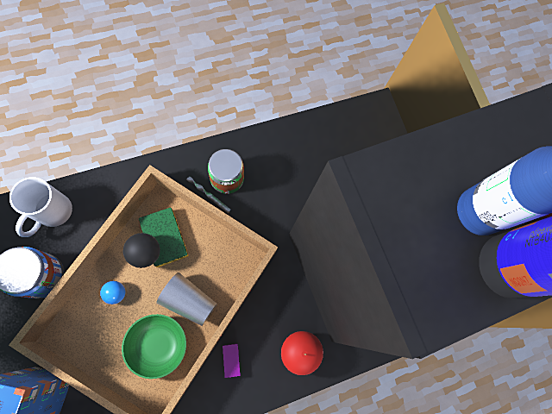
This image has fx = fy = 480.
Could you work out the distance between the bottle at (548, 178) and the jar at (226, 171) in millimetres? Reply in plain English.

Looks like 645mm.

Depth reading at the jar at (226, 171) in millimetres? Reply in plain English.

Close to 946mm.

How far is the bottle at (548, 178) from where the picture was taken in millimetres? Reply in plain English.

It's roughly 395mm from the lens.

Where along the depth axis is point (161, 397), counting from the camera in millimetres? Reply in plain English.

Depth: 927mm.

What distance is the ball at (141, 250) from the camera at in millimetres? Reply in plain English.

About 900mm.

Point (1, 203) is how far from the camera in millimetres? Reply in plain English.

Its depth is about 996mm.

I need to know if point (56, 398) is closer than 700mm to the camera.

no

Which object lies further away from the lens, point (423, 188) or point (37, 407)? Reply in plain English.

Point (37, 407) is the farther one.

